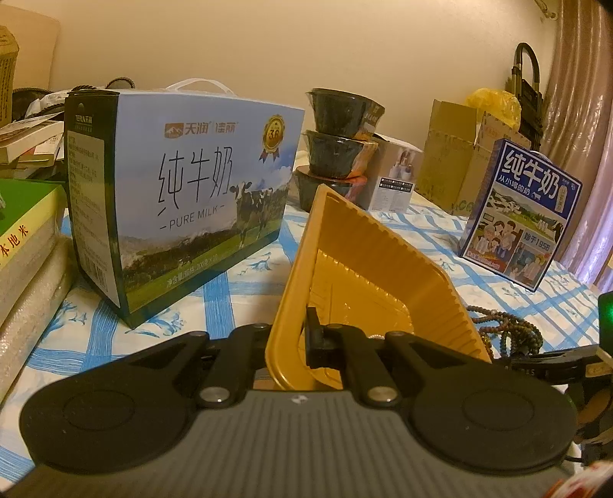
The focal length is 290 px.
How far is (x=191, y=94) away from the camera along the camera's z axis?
0.616 feet

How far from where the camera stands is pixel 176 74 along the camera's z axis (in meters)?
0.867

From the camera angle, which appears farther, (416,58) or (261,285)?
(416,58)

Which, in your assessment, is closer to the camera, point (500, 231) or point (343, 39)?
point (500, 231)

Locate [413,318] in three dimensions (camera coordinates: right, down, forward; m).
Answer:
(0.140, 0.092, 0.320)

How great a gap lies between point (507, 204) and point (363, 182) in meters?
0.330

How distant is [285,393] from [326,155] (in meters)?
0.523

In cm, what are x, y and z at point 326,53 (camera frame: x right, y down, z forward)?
(11.5, -77.3, 98.3)

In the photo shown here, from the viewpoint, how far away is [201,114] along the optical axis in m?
0.206

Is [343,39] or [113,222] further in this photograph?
[343,39]

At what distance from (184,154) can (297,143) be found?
0.196m

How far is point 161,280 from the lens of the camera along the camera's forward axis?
237mm

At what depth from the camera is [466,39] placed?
1.045 metres

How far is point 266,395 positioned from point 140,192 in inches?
7.05

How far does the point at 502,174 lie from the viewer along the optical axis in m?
0.463

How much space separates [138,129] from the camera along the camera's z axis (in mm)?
159

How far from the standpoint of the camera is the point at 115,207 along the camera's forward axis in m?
0.168
